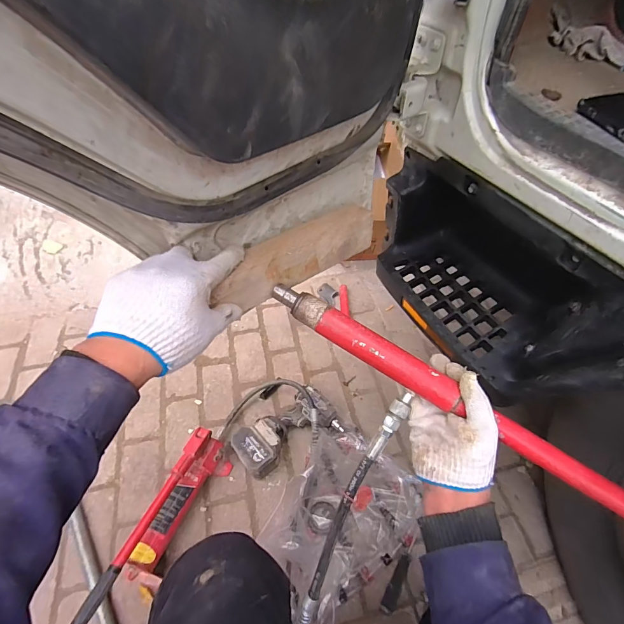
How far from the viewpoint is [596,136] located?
1.414 feet

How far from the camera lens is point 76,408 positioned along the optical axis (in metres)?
0.298

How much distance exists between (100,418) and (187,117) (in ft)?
0.784

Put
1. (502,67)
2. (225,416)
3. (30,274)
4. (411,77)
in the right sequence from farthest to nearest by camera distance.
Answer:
(30,274), (225,416), (411,77), (502,67)

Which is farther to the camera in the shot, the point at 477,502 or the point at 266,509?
the point at 266,509

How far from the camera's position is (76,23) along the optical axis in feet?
0.684

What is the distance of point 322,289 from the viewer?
4.347 feet

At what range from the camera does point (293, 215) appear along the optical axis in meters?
0.530

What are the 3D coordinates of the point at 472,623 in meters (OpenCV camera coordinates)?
(0.149, 0.288, 0.321)

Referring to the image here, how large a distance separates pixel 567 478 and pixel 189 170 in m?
0.515

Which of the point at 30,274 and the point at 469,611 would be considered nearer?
the point at 469,611

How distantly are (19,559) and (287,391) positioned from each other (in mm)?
818

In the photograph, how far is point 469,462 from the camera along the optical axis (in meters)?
0.382

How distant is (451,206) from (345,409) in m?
0.592

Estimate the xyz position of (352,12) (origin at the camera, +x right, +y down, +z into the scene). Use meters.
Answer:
(0.036, -0.253, 0.328)

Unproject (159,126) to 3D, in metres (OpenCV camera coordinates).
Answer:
(-0.115, -0.141, 0.302)

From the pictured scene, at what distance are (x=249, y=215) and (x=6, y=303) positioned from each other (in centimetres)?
121.6

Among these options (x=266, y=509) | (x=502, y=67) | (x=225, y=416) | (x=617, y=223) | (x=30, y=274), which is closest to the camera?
(x=617, y=223)

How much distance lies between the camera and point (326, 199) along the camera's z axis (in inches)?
22.06

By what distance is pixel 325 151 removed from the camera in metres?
0.467

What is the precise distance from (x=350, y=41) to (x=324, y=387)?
0.865m

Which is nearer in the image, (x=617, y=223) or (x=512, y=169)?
(x=617, y=223)

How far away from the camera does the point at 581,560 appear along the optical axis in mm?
679
